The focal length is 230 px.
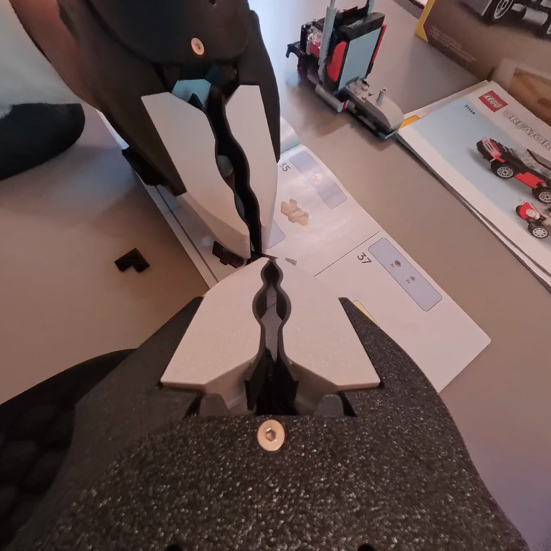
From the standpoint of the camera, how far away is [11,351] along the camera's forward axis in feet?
0.444

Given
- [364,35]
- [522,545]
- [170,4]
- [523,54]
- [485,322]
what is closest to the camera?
[522,545]

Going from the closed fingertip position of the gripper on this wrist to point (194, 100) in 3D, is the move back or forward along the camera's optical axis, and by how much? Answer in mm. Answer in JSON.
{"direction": "back", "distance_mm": 32}

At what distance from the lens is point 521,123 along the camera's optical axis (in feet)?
0.680

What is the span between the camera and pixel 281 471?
4.5 centimetres

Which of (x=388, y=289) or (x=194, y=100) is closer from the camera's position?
(x=194, y=100)

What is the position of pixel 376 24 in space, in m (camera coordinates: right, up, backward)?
(0.074, 0.184, -0.169)

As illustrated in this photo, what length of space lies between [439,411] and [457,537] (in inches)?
1.00

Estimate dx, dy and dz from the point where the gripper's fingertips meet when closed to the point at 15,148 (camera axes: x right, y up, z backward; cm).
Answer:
(-19.1, 8.6, -2.7)

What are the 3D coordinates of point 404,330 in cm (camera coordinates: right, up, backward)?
(8.1, -3.5, -14.6)

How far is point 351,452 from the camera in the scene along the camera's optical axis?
0.048 m

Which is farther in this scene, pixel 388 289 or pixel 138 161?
pixel 388 289

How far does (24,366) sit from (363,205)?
0.241 m

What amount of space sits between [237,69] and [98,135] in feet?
0.492

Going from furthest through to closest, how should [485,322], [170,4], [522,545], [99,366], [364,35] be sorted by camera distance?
[364,35] > [485,322] > [99,366] > [170,4] > [522,545]

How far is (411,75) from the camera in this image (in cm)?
23.1

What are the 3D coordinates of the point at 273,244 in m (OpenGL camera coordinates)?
(-0.002, 0.022, -0.163)

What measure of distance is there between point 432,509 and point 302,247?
0.451ft

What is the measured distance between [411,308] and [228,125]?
153 millimetres

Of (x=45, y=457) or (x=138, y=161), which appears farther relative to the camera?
(x=138, y=161)

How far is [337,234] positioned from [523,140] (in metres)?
0.195

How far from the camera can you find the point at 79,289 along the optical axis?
0.490ft

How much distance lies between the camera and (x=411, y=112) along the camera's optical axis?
21.1cm

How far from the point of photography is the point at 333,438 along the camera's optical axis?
5.0cm

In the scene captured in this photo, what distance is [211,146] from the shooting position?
0.117m

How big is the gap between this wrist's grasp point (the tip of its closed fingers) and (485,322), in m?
0.142

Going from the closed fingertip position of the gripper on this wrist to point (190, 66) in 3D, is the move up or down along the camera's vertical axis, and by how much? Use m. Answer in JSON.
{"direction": "up", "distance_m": 0.088}
